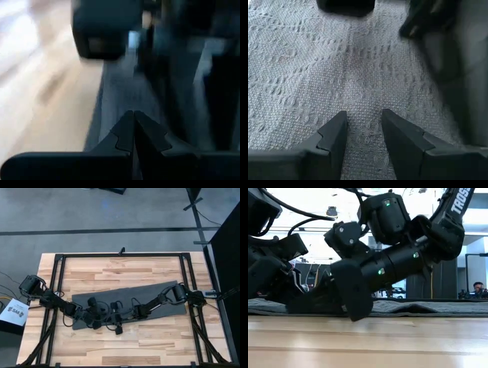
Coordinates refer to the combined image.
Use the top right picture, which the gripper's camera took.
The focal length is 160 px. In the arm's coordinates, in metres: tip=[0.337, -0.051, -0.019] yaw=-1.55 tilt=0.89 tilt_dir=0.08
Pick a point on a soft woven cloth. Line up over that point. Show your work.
Soft woven cloth: at (315, 79)
Where the gripper would land: (366, 119)
Gap right in the picture ≈ -0.035 m
Gap up in the picture ≈ 0.026 m
Picture right, in the arm's axes = (cos(yaw), sin(yaw)) = (cos(-1.55), sin(-1.55)) = (0.021, -1.000)
Picture up, in the arm's axes = (-sin(yaw), cos(yaw)) = (1.000, 0.021)
Move = gap right · picture right + gap up · picture up = -0.035 · (0.021, -1.000) + 0.026 · (1.000, 0.021) = (0.025, 0.036) m
Goal = tip + move = (0.337, -0.051) + (0.025, 0.036) = (0.362, -0.015) m
Distance to move = √(0.025² + 0.036²) = 0.044 m
Lined up before the move (within 0.02 m)? 0.044 ≥ 0.02, so no
